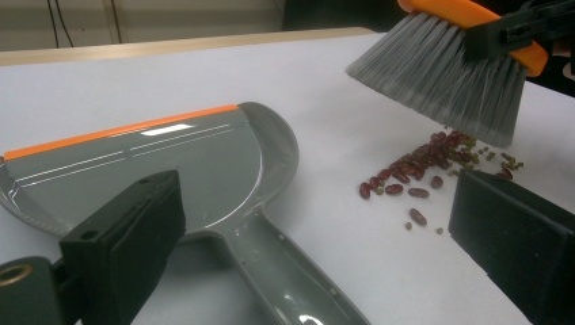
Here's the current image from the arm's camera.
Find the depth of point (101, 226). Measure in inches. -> 2 in
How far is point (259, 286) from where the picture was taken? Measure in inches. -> 5 in
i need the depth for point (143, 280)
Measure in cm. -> 6 cm
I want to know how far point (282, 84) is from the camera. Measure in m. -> 0.35 m
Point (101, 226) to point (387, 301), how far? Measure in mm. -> 153 mm
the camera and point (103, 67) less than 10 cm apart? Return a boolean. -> false
